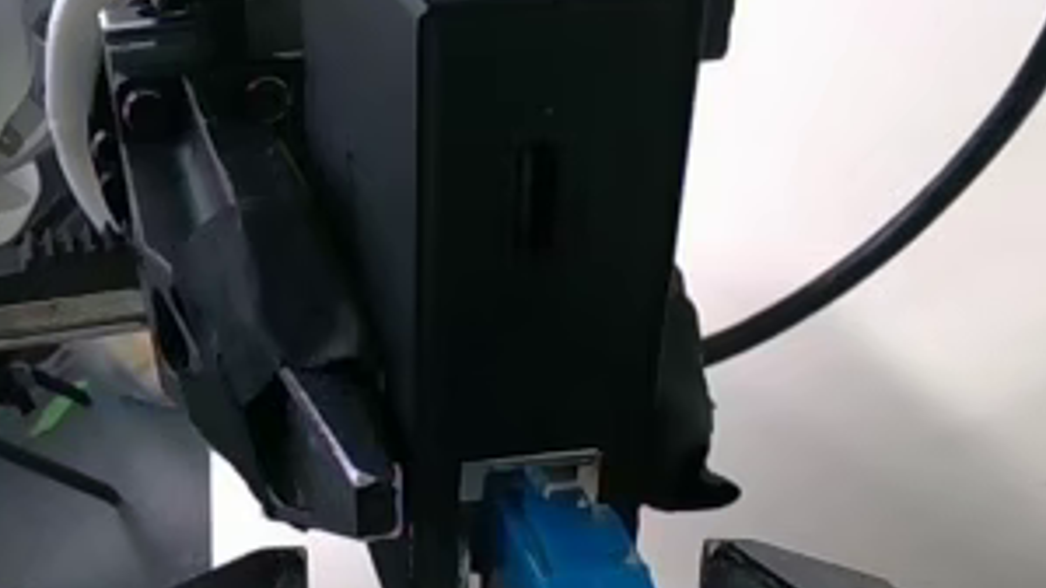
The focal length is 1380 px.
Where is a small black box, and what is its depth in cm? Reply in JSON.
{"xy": [505, 47], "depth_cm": 9.5}
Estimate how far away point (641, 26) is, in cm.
9.5
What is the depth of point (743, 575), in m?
0.097
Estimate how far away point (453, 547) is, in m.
0.115
